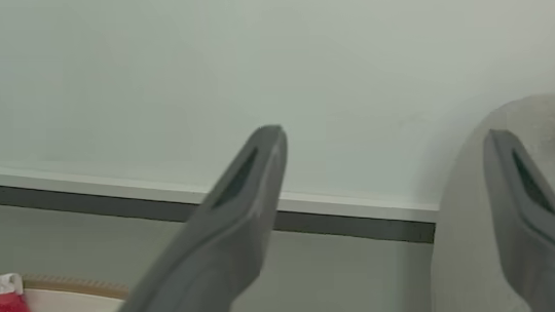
How far is the surface at <519, 61> from the surface at <384, 45>? Roughly 16.8 centimetres
Give me the difference in range between the surface at <293, 217> and the surface at <384, 45>, the first being farther. Roughly 17.8 centimetres
Compute the depth of the surface at <143, 59> in camera coordinates. Roughly 68.7 centimetres
Who's farther from the camera here, the surface at <539, 6> or the surface at <461, 273>? The surface at <539, 6>
Camera-to-surface at <145, 111> range? Roughly 73.4 centimetres
Guess how far the surface at <519, 61> is from the lens. Roughly 56.3 centimetres
distance the surface at <293, 217> and the surface at <143, 59> Roughly 30.4 centimetres
dist the surface at <145, 111> to the surface at <539, 6>? Roughly 53.1 centimetres
